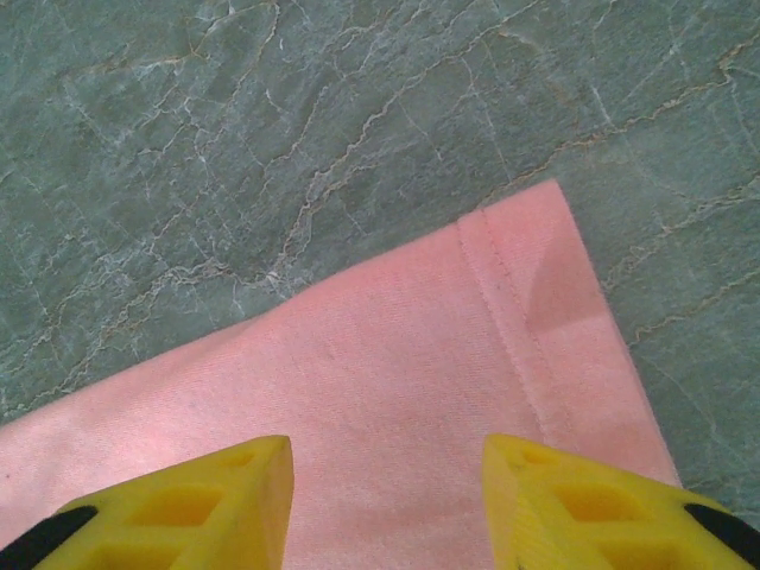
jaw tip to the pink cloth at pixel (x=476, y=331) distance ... 0.04 meters
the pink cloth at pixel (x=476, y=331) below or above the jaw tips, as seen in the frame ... above
